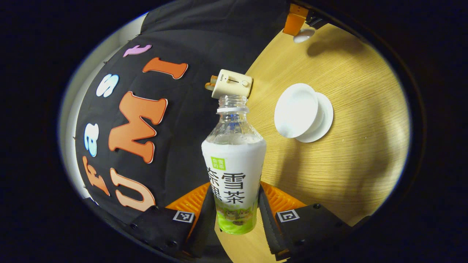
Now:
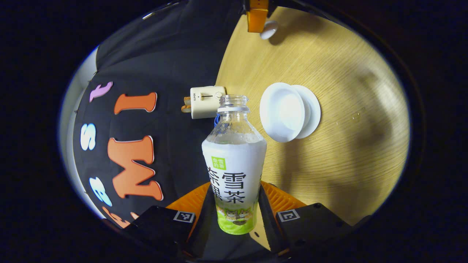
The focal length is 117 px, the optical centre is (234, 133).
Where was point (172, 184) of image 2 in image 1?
[167, 151]
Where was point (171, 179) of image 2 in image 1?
[168, 146]
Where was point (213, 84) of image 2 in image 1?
[243, 73]
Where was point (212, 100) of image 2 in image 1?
[237, 86]
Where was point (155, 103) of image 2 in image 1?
[183, 73]
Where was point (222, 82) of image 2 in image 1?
[252, 74]
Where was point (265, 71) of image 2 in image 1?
[294, 74]
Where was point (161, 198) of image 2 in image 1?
[150, 160]
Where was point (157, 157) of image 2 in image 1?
[164, 120]
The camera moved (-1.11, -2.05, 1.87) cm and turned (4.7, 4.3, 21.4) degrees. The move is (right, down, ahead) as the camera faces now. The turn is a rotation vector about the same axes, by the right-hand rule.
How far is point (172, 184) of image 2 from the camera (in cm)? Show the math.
Same point in image 1: (167, 151)
Lens distortion: too large to triangulate
Depth ≈ 47.4 cm
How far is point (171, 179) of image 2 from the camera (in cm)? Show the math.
Same point in image 1: (168, 146)
Lens distortion: too large to triangulate
Depth ≈ 48.2 cm
